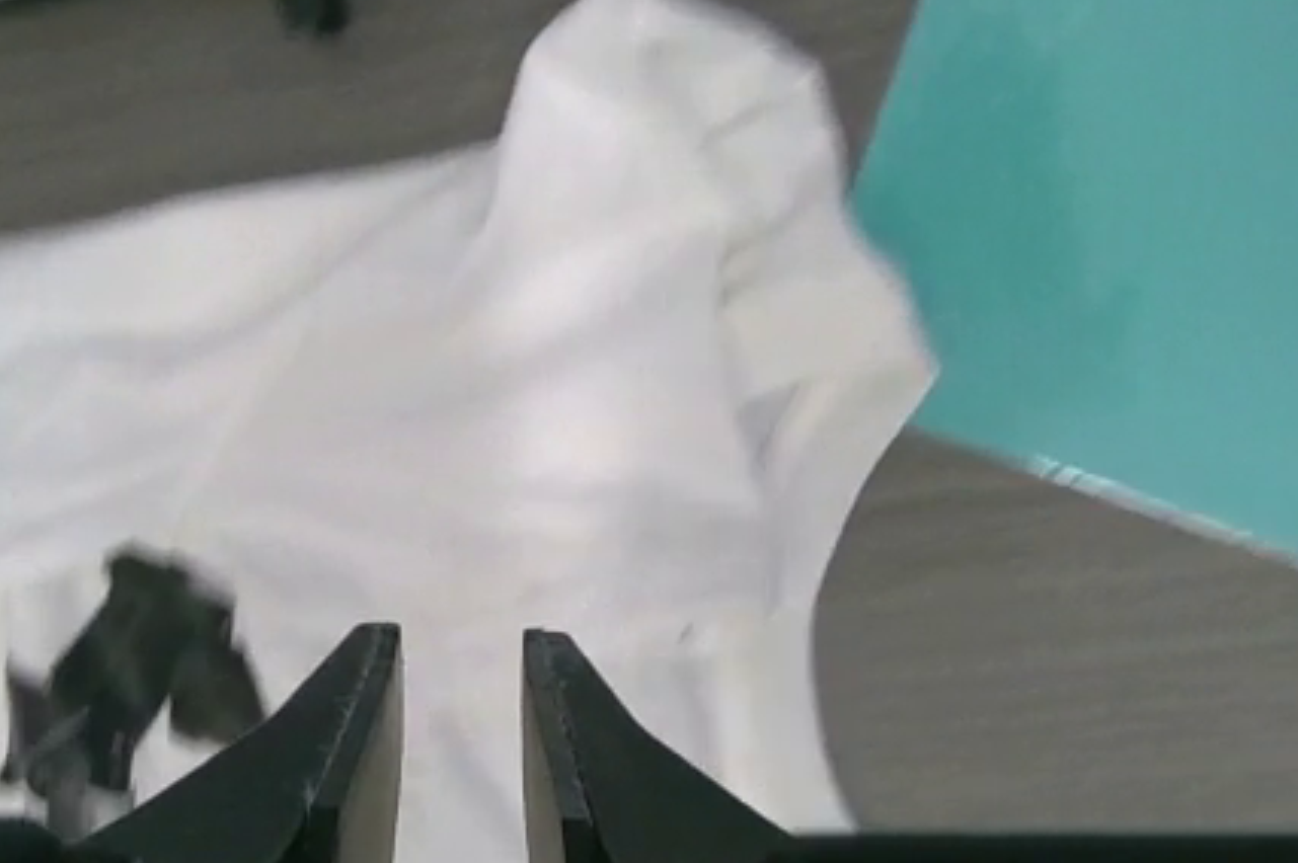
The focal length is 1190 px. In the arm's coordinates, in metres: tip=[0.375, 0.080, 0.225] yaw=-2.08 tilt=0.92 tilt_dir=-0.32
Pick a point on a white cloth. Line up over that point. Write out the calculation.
White cloth: pixel (579, 375)
Spot straight below the gripper: (633, 590)
Error right in the picture ~ -0.015 m
Error up in the picture ~ 0.062 m
Picture right, in the arm's axes = (cos(yaw), sin(yaw)) = (cos(-2.08), sin(-2.08)) = (-0.487, -0.873)
Picture up, in the arm's axes = (-sin(yaw), cos(yaw)) = (0.873, -0.487)
Move = error right * picture right + error up * picture up = -0.015 * (-0.487, -0.873) + 0.062 * (0.873, -0.487) = (0.061, -0.017) m
New position = tip + move = (0.375, 0.080) + (0.061, -0.017) = (0.436, 0.063) m
Length of the move = sqrt(0.061**2 + (-0.017)**2) = 0.063 m
Lined up before moving (within 0.02 m)? 0.063 >= 0.02, so no
